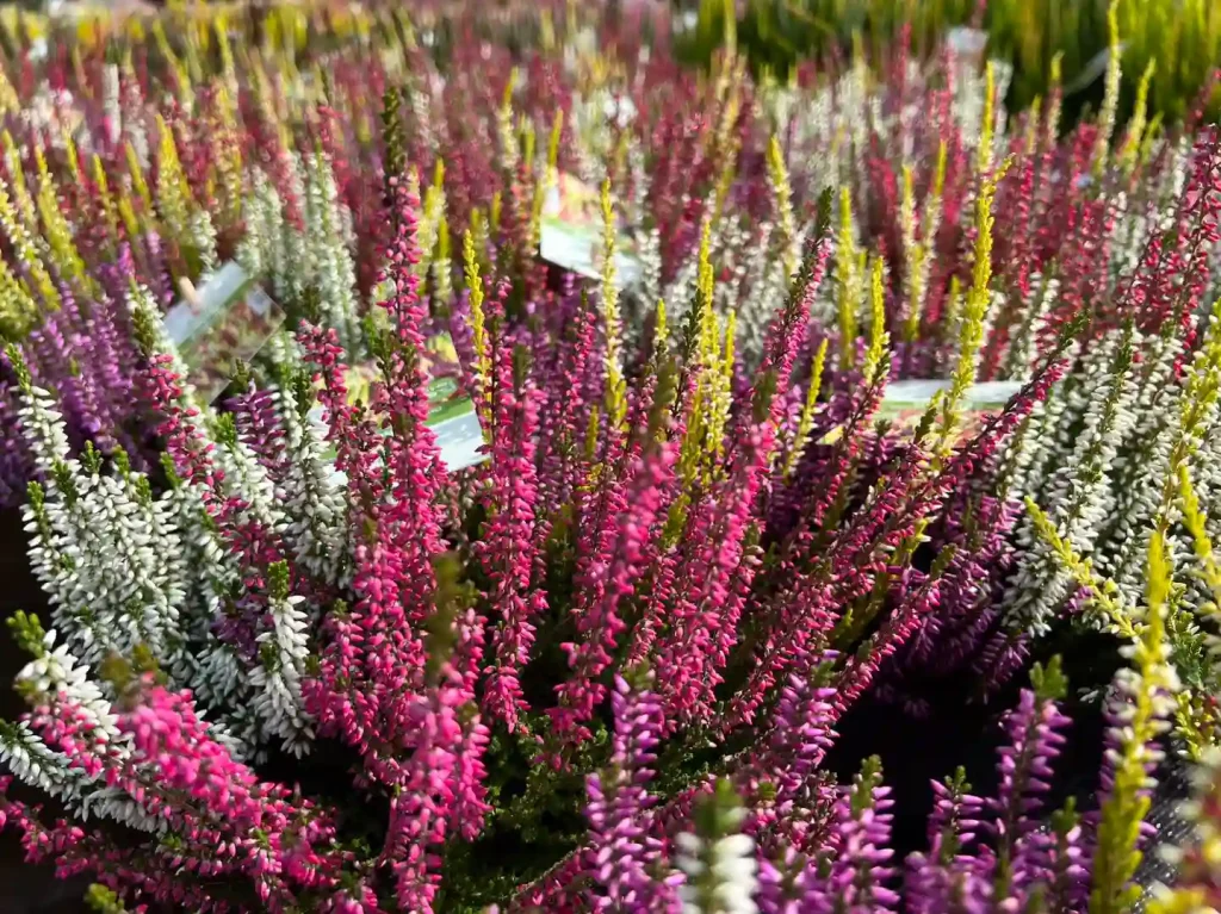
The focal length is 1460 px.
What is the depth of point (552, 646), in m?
0.61
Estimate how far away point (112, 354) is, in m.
0.73
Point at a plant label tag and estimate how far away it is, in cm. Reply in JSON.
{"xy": [441, 405], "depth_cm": 63.0}
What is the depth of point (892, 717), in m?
0.66
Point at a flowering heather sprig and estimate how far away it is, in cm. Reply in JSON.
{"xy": [628, 807], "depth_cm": 41.4}
